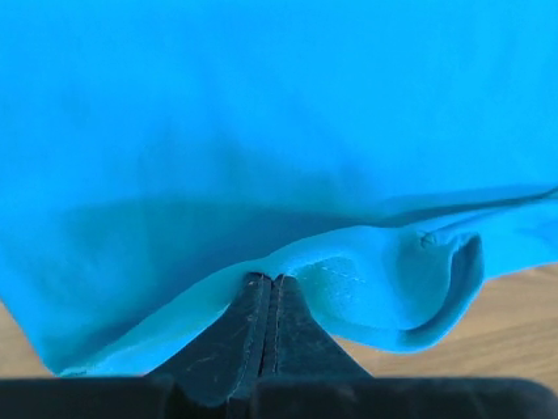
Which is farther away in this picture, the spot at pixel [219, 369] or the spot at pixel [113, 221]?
the spot at pixel [113, 221]
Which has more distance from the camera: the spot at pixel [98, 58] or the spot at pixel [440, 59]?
the spot at pixel [440, 59]
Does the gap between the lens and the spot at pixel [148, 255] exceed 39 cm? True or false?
false
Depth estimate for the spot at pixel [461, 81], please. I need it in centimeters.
about 26.7 cm
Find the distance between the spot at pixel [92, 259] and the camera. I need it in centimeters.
about 23.7 cm
